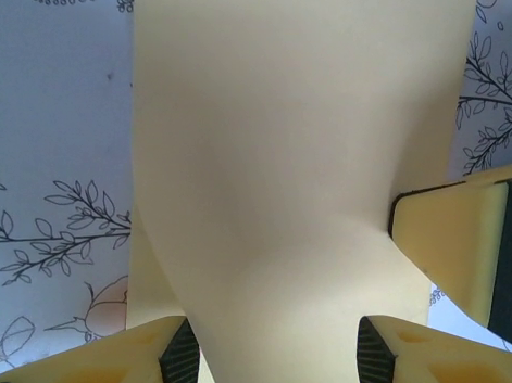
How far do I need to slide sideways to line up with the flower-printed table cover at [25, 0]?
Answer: 5.6 cm to the left
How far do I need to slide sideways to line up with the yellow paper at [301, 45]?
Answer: 0.7 cm to the right
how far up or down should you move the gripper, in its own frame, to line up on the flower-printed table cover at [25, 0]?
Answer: 6.7 cm up
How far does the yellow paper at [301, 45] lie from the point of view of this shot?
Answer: 11.7 cm
